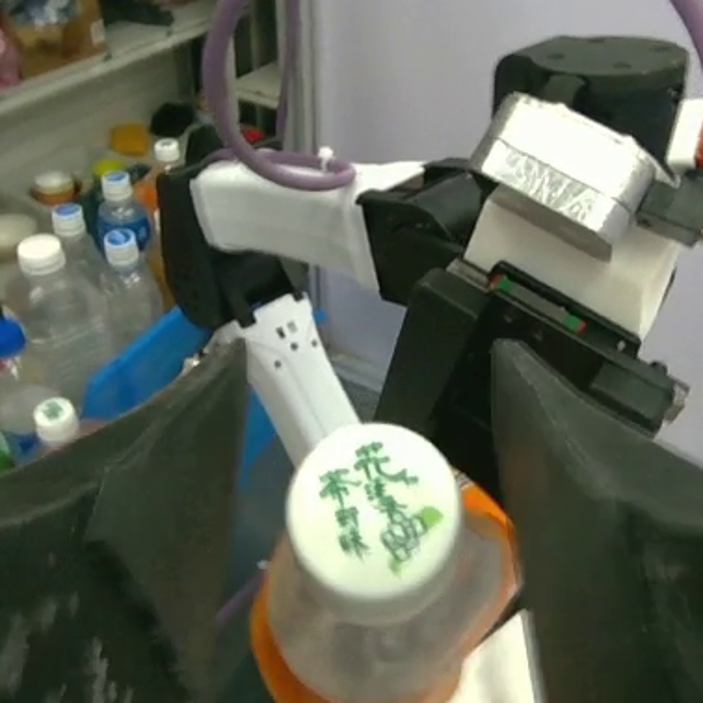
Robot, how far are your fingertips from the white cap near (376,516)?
It measures 45 millimeters.
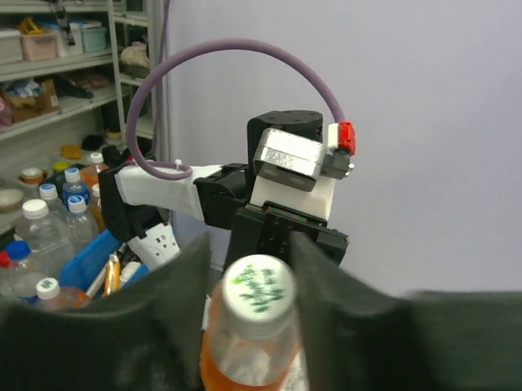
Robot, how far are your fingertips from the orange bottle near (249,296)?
It measures 39 millimeters.
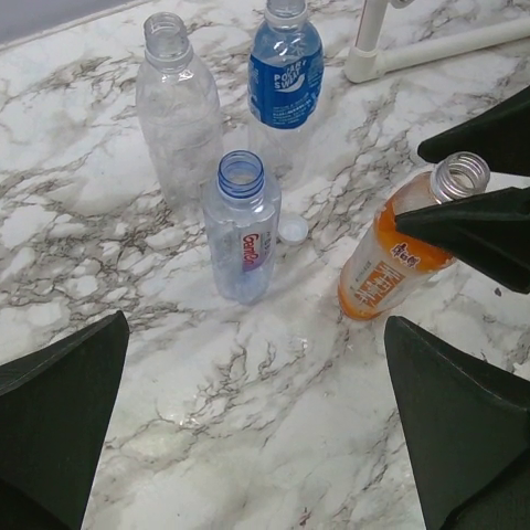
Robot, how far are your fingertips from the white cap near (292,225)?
It measures 320 millimeters.
